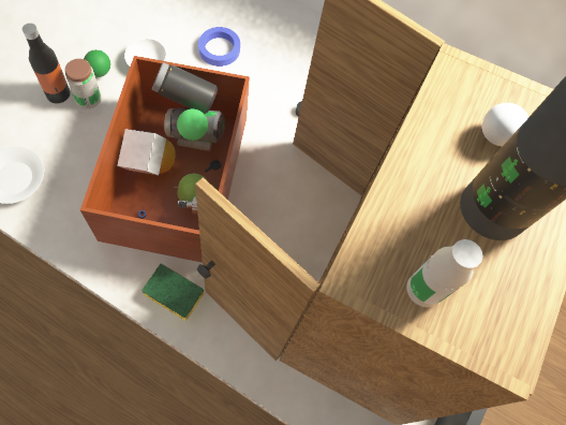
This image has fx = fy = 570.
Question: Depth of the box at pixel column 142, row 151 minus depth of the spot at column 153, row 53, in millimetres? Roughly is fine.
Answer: -251

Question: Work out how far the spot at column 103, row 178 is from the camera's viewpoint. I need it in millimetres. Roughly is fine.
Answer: 1153

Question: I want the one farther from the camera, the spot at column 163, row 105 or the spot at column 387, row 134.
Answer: spot at column 163, row 105

